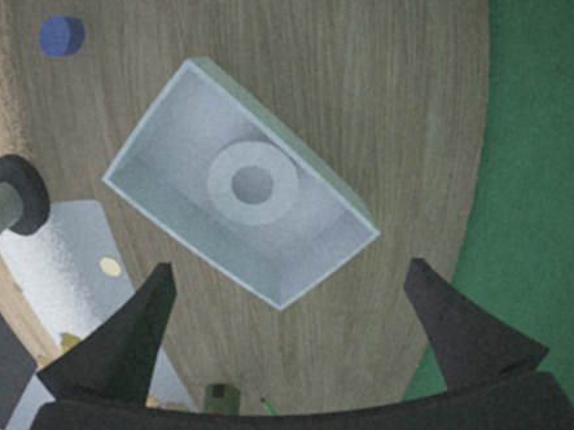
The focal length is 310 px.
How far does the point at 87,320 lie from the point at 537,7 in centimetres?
56.6

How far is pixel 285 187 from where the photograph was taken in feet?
0.76

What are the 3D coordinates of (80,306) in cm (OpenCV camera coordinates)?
(-25.8, 12.2, 32.6)

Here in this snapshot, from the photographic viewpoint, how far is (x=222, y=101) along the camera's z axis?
216 millimetres

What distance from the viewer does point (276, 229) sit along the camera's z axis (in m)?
0.27

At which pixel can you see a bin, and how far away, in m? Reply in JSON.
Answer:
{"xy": [189, 210], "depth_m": 0.243}

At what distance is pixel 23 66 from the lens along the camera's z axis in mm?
186

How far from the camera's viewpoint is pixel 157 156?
9.22 inches

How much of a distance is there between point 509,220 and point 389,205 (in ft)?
0.37

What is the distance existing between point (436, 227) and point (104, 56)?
33.1 cm

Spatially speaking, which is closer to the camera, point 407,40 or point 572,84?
point 572,84

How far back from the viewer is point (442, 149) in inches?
9.58

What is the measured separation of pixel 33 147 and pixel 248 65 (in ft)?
0.72

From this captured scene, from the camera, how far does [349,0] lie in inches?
7.25

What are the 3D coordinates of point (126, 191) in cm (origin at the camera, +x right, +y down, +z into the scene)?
(-11.1, -1.5, 19.7)

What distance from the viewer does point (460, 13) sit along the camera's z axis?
0.610 feet

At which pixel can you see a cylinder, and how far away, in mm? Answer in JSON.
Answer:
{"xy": [61, 35], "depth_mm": 161}

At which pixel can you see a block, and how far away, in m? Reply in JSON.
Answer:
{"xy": [69, 341], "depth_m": 0.346}

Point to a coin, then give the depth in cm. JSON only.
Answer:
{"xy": [110, 266], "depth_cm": 29.0}
